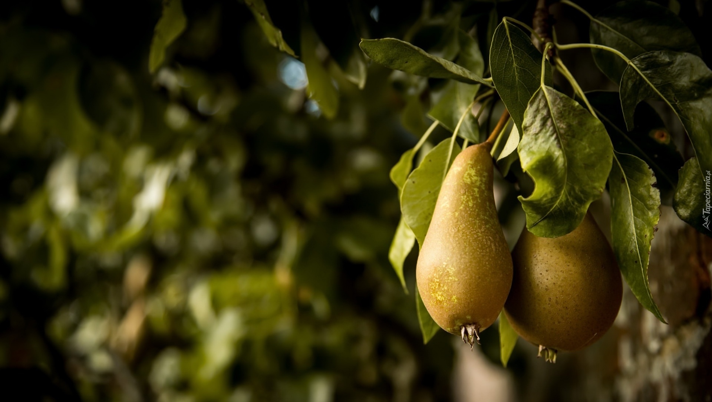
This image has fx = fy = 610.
Give me the direct distance from the green leaf @ x=633, y=223 to the pear @ x=465, y=250. (in metres)
Answer:
0.103
Give me the direct distance from point x=413, y=211 to point x=615, y=258. (in metres)
Answer:
0.127
Give me the direct distance from point x=563, y=273 to point x=711, y=86. (in metres)
Answer:
0.140
How far does the pear @ x=465, y=250 lie from the point of view of this shot in metres?
Answer:
0.341
Find out if the green leaf @ x=633, y=223 is farther than 0.86 m from the camera
Reply YES or NO.
Answer:
NO
How far away does point x=413, y=211 sit from the point where this was shot in metres?
Answer:
0.399
What's the range from the camera to point x=711, y=86 in metres?
Answer:
0.356
